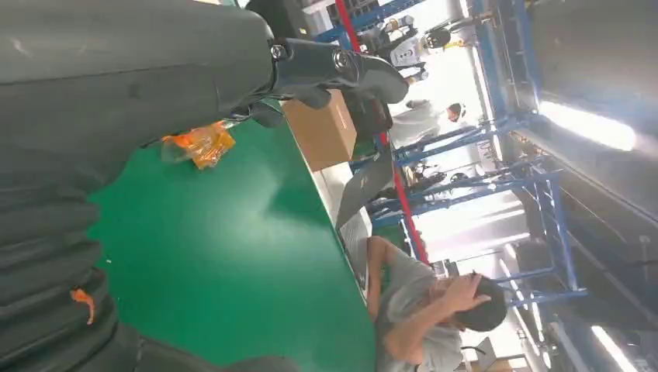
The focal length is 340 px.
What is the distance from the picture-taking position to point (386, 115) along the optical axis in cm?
205.3

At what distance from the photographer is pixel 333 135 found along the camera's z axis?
0.955 meters

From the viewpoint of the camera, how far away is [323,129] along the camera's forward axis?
0.950 m

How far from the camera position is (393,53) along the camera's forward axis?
363.0 centimetres

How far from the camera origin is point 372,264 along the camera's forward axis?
4.282ft

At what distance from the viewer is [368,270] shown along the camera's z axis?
1.280m

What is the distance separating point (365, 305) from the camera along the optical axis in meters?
1.096
